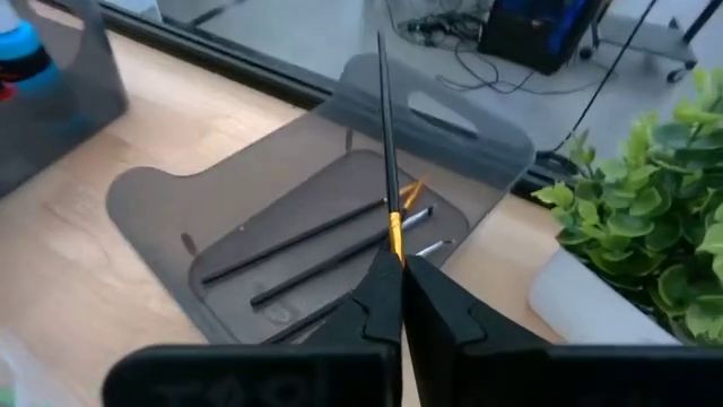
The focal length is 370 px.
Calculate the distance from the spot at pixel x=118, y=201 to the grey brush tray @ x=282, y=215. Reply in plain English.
The spot at pixel x=118, y=201 and the grey brush tray @ x=282, y=215 are 12.2 centimeters apart.
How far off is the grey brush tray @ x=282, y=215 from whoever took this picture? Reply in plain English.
The camera is separated from the grey brush tray @ x=282, y=215 by 26.9 centimeters.
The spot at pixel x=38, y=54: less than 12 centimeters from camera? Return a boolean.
false
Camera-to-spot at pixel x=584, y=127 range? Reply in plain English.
The spot at pixel x=584, y=127 is at a depth of 182.7 centimeters.
